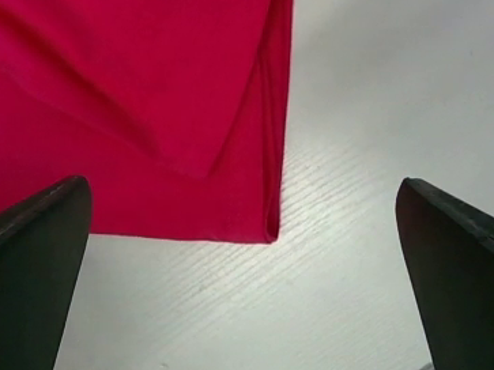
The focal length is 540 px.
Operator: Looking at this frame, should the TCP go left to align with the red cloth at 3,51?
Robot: yes
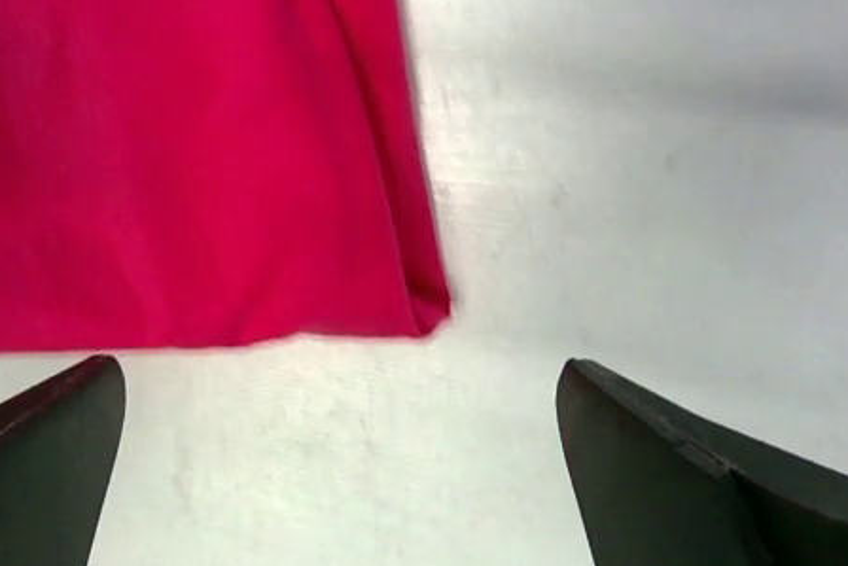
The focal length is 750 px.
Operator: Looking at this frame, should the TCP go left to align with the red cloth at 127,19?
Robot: yes
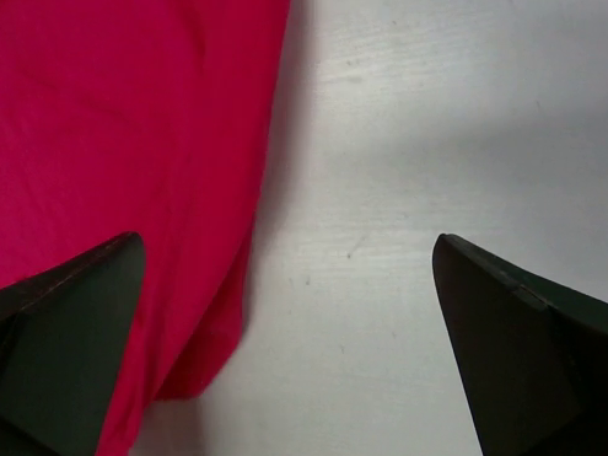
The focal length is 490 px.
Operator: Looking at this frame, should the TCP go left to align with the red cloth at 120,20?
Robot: yes
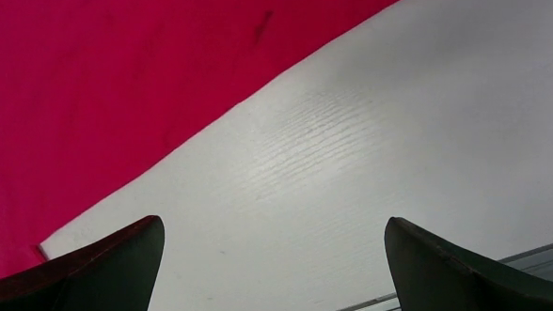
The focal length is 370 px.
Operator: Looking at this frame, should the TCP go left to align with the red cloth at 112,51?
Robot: yes
